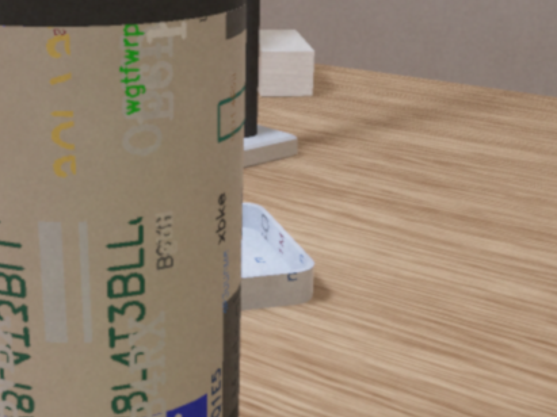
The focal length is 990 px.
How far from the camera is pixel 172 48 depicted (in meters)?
0.227

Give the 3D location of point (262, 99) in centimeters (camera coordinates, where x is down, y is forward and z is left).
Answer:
(-9.1, 83.1, 1.4)

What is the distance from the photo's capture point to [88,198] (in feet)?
0.753

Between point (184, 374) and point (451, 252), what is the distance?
28.3 cm

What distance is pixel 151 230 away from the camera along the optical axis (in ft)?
0.781

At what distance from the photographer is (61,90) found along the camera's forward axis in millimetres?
220

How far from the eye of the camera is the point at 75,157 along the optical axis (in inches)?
8.88

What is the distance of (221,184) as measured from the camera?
9.94 inches

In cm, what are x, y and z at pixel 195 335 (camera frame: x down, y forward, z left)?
(3.3, 25.7, 2.2)

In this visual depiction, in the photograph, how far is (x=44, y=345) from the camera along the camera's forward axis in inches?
9.51

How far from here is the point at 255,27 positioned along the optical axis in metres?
0.638

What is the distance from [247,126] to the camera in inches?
25.87

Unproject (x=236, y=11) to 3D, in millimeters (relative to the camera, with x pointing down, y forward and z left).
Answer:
(-49, 245, 10)
